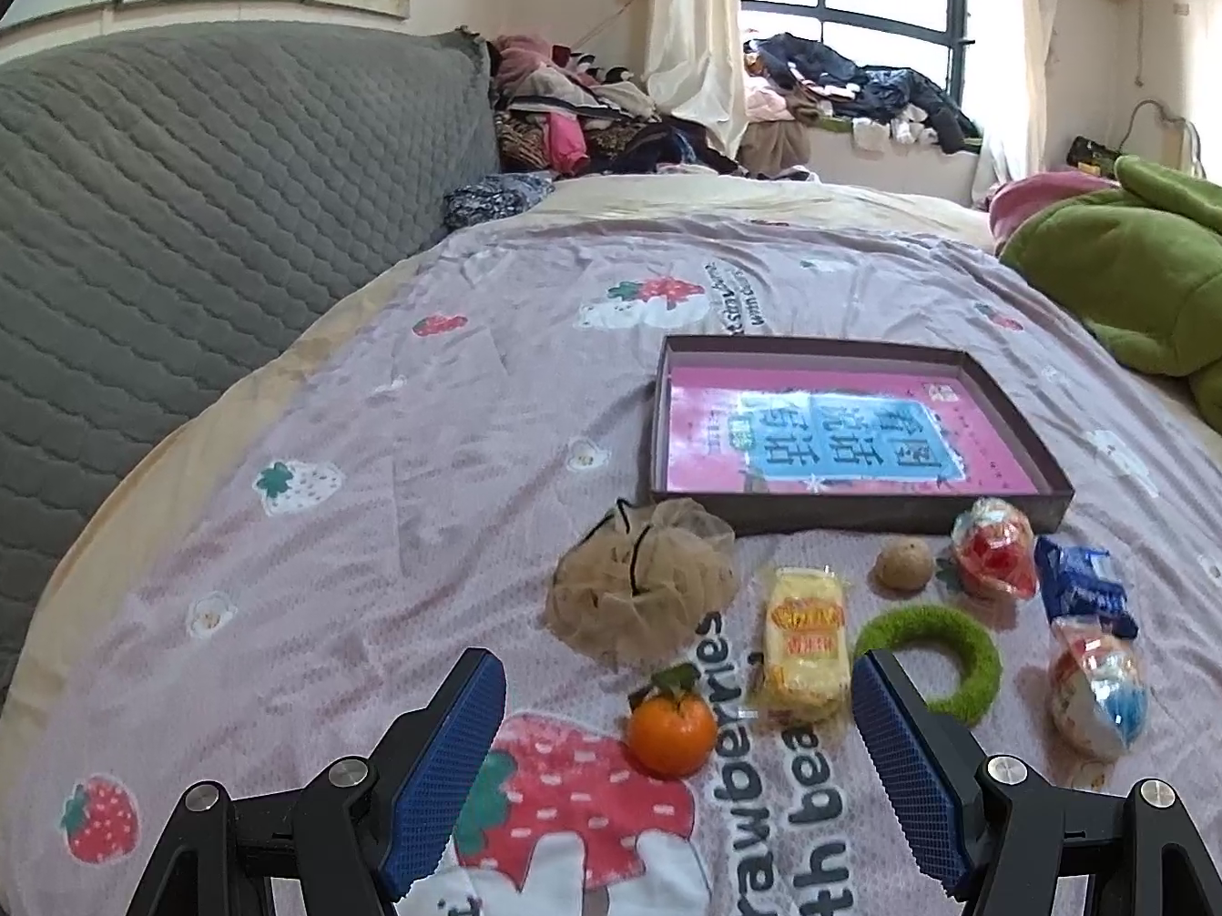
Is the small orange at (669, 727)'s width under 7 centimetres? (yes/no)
Yes

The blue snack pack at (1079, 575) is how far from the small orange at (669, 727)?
Just about 25.6 centimetres.

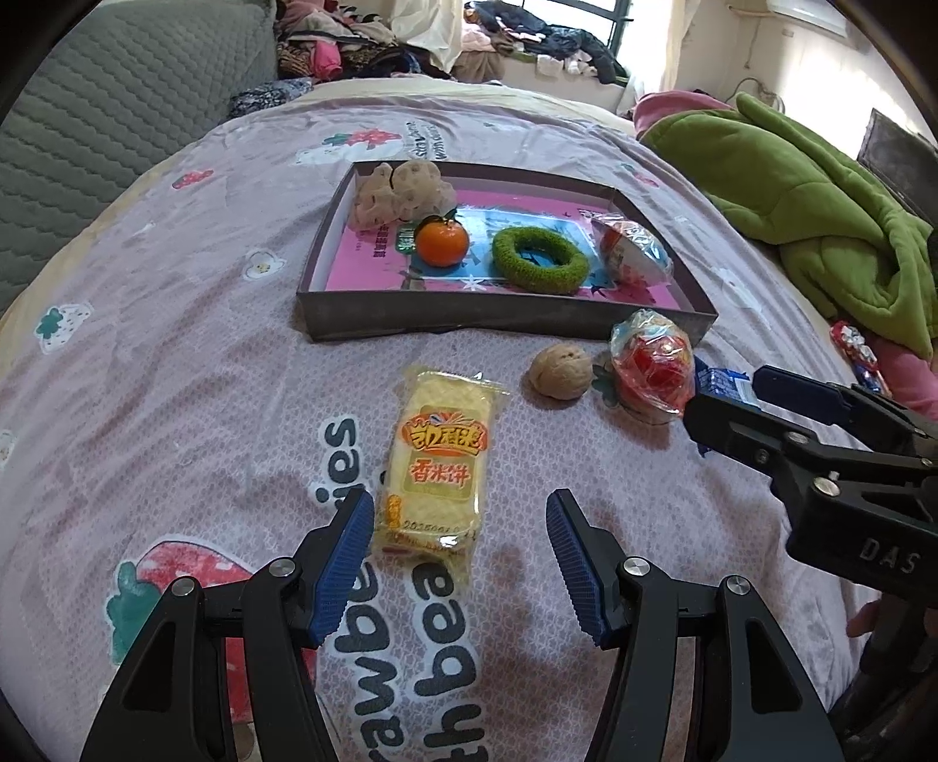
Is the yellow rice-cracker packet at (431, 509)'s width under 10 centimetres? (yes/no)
Yes

